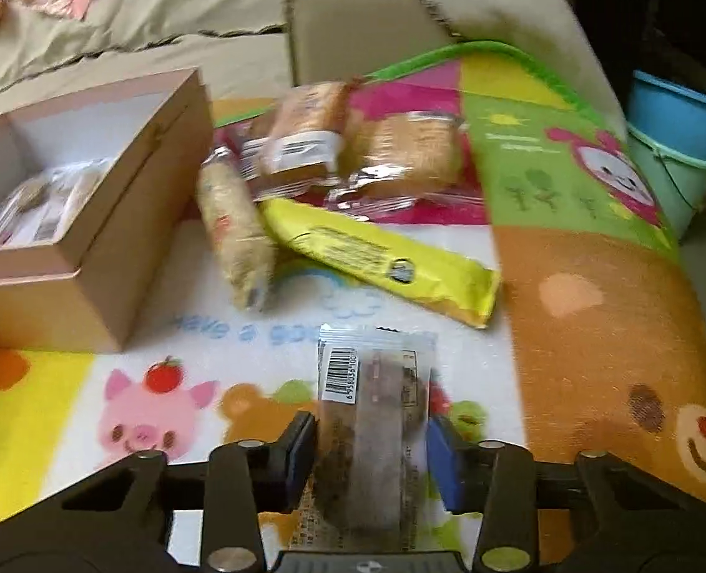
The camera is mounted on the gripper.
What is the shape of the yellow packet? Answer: Long and narrow, like a bar
Say the depth of the point at (97, 15). Answer in centimeters. Leave out the unit. Answer: 87.0
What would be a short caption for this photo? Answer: Gripper above packaged snacks on a cartoon mat
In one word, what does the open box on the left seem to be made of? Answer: Cardboard
Compare the play mat at (580, 291) with the point at (368, 123): which one is closer to the camera? Answer: play mat at (580, 291)
